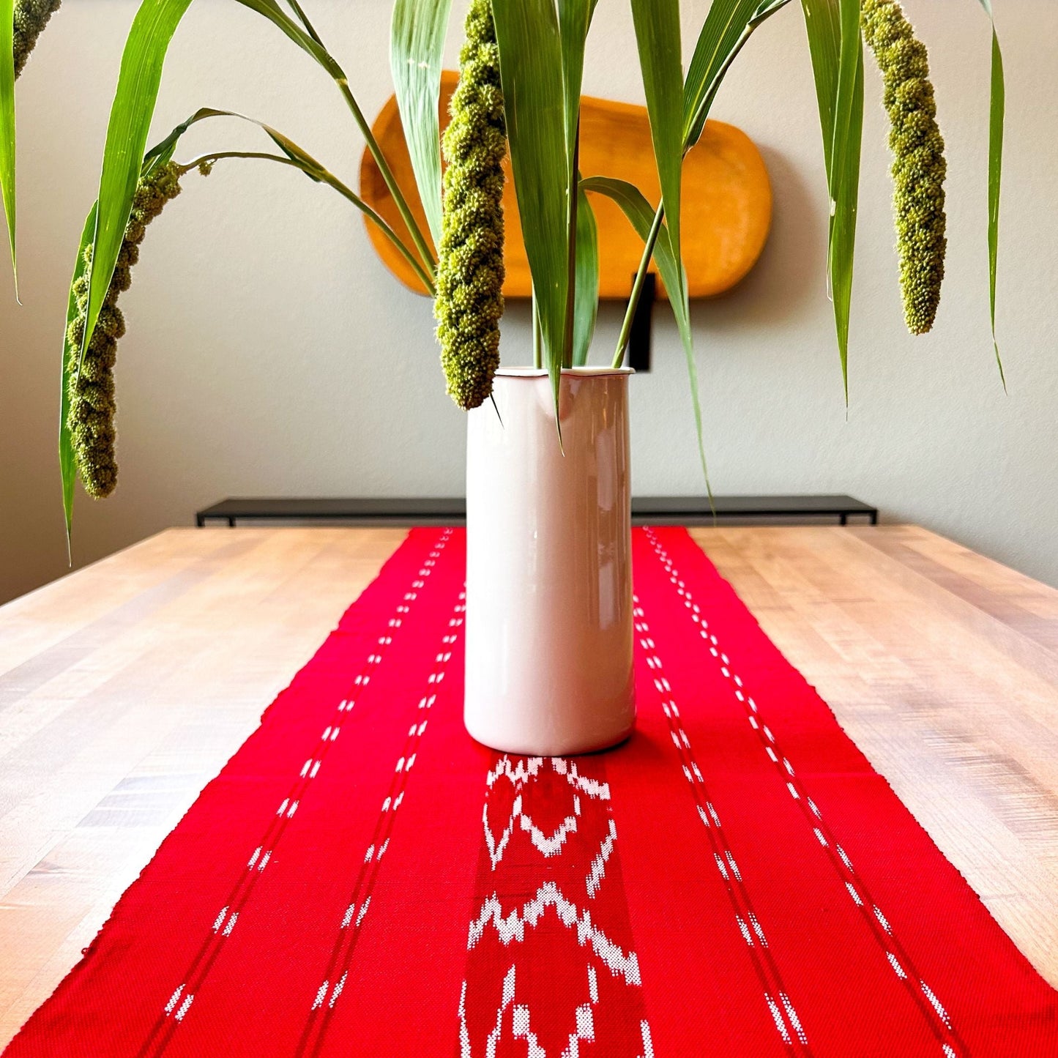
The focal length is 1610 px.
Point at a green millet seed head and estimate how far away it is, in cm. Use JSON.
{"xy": [105, 343], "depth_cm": 88.1}
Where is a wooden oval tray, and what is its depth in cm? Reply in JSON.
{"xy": [630, 159], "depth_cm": 251.7}
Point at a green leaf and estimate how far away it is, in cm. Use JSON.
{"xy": [66, 390], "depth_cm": 89.8}
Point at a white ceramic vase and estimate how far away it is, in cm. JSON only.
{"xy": [550, 564], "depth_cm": 100.3}
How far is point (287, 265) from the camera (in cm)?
260.1
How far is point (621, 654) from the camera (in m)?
1.035
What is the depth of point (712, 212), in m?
2.539
